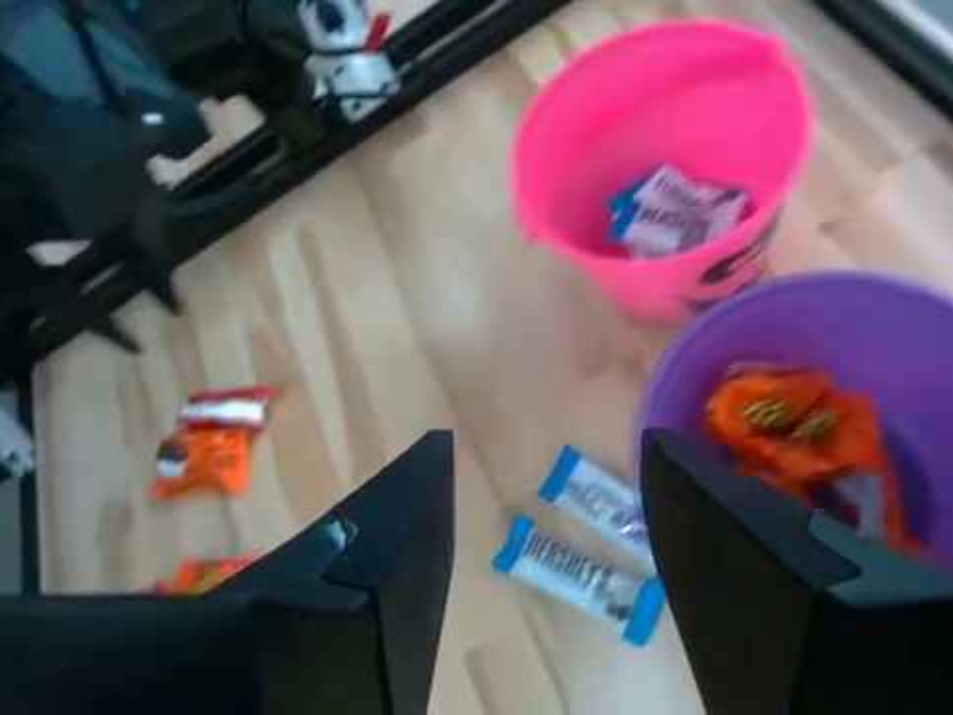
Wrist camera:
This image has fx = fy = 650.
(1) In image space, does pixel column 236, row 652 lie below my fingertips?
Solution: Yes.
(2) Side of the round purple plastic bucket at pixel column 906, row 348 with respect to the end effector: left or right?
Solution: Right.
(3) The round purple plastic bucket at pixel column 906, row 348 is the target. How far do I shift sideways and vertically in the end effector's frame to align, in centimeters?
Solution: 16 cm to the right, then 4 cm down.
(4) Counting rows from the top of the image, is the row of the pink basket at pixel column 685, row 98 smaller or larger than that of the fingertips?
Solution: Smaller.
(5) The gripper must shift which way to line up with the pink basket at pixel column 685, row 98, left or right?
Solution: Right.
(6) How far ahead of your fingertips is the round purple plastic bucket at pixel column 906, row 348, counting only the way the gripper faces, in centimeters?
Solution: 16 cm.
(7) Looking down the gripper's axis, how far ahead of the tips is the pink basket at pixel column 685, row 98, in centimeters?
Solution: 31 cm.
